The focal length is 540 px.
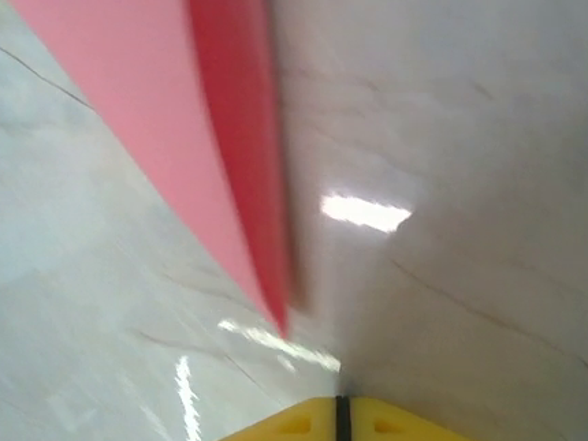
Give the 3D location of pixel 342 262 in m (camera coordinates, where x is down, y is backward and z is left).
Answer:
(0.006, -0.080, -0.007)

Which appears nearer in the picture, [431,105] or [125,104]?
[431,105]

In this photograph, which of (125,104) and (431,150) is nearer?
(431,150)

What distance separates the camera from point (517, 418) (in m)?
0.074

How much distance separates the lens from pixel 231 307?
99 mm

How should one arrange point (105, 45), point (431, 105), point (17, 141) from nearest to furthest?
1. point (431, 105)
2. point (105, 45)
3. point (17, 141)

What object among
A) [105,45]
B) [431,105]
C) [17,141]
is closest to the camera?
[431,105]

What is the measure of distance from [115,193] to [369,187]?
5.4 centimetres

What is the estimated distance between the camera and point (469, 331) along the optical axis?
0.072 m

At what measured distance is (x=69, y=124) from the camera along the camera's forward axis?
0.104 meters

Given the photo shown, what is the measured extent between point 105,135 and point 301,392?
0.058 meters

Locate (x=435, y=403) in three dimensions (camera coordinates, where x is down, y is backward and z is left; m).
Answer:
(0.028, -0.081, -0.022)

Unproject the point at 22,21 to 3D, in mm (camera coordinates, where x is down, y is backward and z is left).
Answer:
(-35, -98, 48)

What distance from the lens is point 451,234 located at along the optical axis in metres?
0.068

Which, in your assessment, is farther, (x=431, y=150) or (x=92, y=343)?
(x=92, y=343)

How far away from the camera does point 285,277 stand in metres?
0.088

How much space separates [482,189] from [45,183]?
9.1 centimetres

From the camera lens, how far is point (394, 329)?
3.14 inches

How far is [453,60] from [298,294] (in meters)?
0.045

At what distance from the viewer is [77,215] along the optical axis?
115 mm

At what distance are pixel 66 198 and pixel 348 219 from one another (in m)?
0.066

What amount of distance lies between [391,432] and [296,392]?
26 millimetres

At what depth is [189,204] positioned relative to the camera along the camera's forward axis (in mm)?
90
